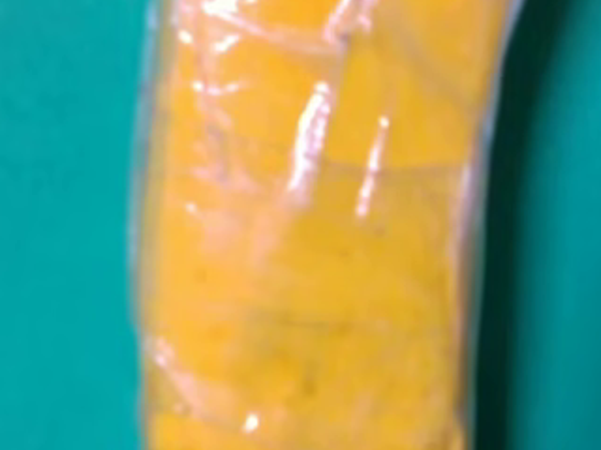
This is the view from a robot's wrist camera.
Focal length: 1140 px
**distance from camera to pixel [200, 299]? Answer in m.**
0.100 meters

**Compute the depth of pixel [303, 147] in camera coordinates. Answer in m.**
0.098 meters

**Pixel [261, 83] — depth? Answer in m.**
0.099 meters

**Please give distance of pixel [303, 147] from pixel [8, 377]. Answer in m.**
0.042 meters

